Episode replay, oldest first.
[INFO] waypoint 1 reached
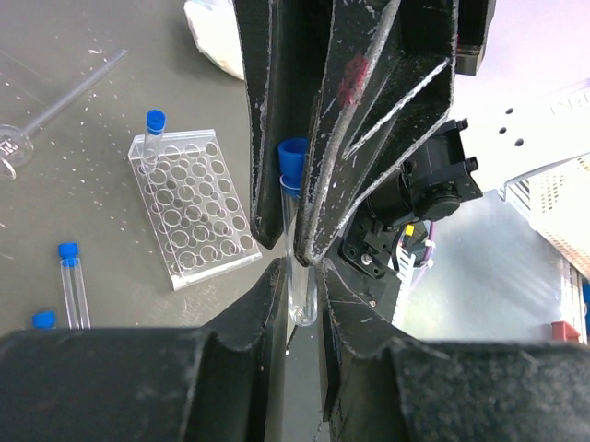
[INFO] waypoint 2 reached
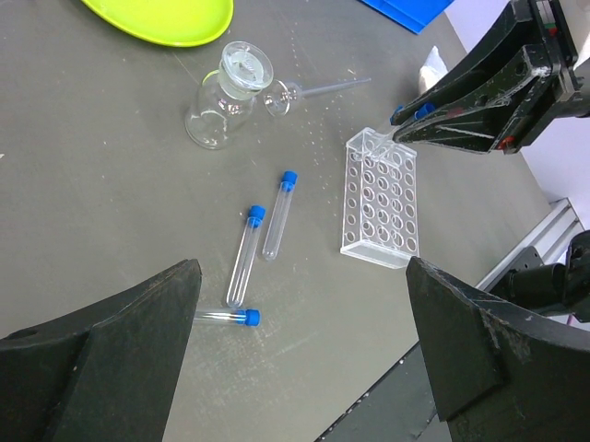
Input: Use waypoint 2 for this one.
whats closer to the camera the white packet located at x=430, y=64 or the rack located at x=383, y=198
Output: The rack, by the look of it.
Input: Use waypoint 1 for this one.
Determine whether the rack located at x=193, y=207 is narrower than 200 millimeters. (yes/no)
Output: yes
